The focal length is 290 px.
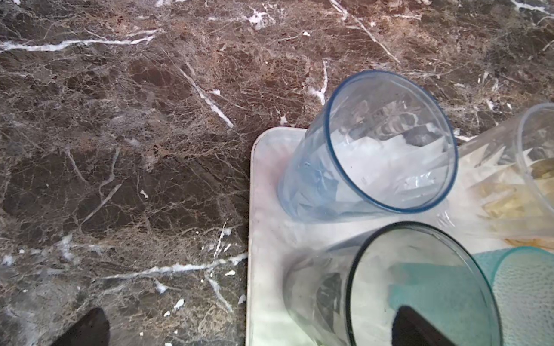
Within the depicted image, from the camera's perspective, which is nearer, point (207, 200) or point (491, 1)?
point (207, 200)

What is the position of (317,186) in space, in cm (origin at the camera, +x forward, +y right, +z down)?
(19.2, 2.5, 0.8)

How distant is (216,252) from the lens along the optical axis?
0.267 metres

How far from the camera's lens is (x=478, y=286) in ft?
0.540

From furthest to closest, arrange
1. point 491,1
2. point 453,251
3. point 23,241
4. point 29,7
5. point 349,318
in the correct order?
point 491,1 > point 29,7 > point 23,241 > point 453,251 > point 349,318

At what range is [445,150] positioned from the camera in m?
0.184

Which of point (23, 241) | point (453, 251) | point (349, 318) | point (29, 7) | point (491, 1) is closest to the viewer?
point (349, 318)

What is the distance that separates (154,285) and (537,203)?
0.921ft

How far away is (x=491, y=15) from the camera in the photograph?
0.467 metres

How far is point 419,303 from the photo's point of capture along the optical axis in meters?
0.198

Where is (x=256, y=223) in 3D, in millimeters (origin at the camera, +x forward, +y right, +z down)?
(280, -22, 44)

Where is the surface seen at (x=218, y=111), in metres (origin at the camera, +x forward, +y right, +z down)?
(0.304, -0.064, -0.062)

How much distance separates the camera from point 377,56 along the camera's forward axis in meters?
0.384

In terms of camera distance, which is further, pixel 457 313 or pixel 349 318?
pixel 457 313

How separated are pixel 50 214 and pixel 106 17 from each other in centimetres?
20.5

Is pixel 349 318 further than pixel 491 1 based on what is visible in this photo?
No

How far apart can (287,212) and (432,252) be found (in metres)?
0.136

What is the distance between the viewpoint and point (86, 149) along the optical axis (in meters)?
0.257

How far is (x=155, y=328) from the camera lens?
238 mm

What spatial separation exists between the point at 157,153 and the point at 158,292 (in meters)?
0.118

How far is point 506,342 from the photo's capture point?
18.6 centimetres

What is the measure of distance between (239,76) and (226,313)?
0.226 m

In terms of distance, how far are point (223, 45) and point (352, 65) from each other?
16.1cm
